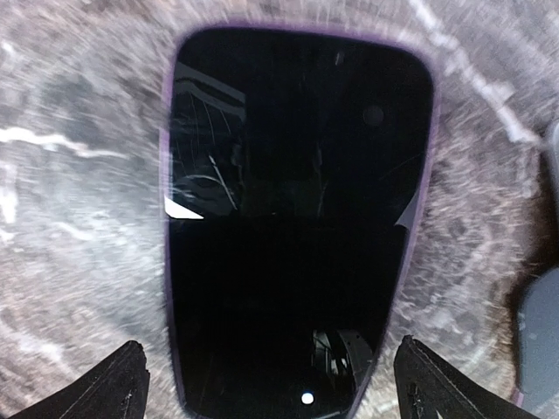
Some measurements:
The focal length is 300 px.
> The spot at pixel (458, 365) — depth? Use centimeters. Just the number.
11.1
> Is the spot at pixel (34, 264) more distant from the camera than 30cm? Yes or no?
No.
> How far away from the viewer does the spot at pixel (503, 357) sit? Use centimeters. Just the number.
11.1
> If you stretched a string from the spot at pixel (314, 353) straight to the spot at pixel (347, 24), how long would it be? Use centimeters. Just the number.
12.0
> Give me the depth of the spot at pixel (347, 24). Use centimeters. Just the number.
8.5
